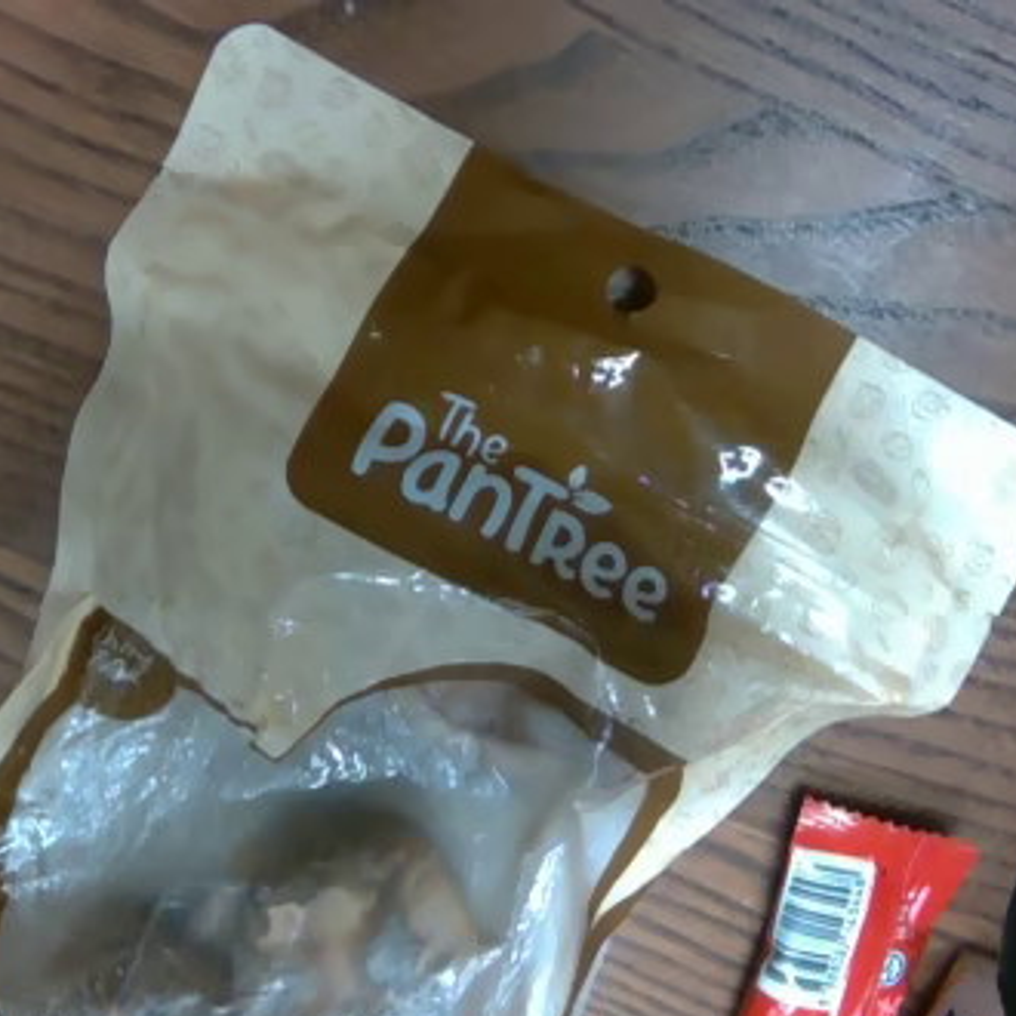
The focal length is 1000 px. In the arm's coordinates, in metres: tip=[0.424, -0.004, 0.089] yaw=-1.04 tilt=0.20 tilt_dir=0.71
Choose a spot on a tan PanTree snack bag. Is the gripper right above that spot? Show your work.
Tan PanTree snack bag: pixel (531, 524)
Going straight down, the gripper lands at: (477, 661)
Offset right in the image ≈ 0.008 m
Offset up in the image ≈ 0.022 m
Image right, in the arm's axes = (cos(yaw), sin(yaw)) = (cos(-1.04), sin(-1.04)) = (0.506, -0.862)
Image up, in the arm's axes = (-sin(yaw), cos(yaw)) = (0.862, 0.506)
Move = offset right * image right + offset up * image up = 0.008 * (0.506, -0.862) + 0.022 * (0.862, 0.506) = (0.023, 0.004) m
New position = tip + move = (0.424, -0.004) + (0.023, 0.004) = (0.447, 0.000) m
Distance to move = sqrt(0.023^2 + 0.004^2) = 0.023 m
Lined up (within 0.02 m)? 0.023 >= 0.02, so no
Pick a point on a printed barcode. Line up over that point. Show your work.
Printed barcode: pixel (829, 878)
Going straight down, the gripper lands at: (477, 661)
Offset right in the image ≈ 0.067 m
Offset up in the image ≈ -0.051 m
Image right, in the arm's axes = (cos(yaw), sin(yaw)) = (cos(-1.04), sin(-1.04)) = (0.506, -0.862)
Image up, in the arm's axes = (-sin(yaw), cos(yaw)) = (0.862, 0.506)
Move = offset right * image right + offset up * image up = 0.067 * (0.506, -0.862) + (-0.051) * (0.862, 0.506) = (-0.010, -0.084) m
New position = tip + move = (0.424, -0.004) + (-0.010, -0.084) = (0.414, -0.088) m
Distance to move = sqrt((-0.010)^2 + (-0.084)^2) = 0.085 m
Lined up to begin with (within 0.02 m)? 0.085 >= 0.02, so no
